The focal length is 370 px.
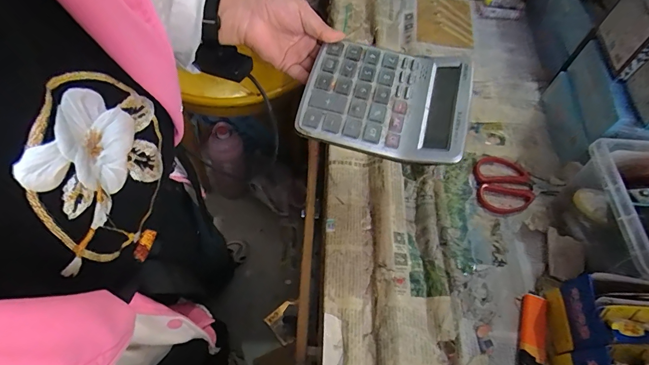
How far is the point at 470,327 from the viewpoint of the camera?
0.403 metres

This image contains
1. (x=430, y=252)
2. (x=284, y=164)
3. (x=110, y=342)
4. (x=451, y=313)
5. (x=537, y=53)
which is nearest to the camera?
(x=110, y=342)

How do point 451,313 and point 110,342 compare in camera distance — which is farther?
point 451,313

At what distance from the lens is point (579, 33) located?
0.613 metres

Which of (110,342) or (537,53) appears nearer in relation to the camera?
(110,342)

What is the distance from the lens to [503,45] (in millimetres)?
672

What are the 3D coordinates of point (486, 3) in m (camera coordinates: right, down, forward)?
(0.315, -0.346, 0.719)

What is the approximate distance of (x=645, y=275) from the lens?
13.60 inches

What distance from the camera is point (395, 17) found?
707mm

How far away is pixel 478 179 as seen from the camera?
512 millimetres

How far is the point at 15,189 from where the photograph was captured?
19.0 centimetres

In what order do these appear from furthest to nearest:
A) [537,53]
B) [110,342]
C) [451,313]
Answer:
1. [537,53]
2. [451,313]
3. [110,342]

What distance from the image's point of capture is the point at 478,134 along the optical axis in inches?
21.91

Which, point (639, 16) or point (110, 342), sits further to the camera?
point (639, 16)

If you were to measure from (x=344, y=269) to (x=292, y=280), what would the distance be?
954 mm

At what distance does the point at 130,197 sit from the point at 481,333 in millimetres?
370

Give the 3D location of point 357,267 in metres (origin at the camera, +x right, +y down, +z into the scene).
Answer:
(0.042, 0.107, 0.468)

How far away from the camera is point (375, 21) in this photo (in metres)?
0.695

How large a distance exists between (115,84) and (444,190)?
0.397 metres

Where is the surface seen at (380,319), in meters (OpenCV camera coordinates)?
(0.064, 0.158, 0.425)

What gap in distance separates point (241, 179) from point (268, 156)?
16.5 cm

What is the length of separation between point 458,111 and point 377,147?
0.285ft

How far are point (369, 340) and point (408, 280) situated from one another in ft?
0.271
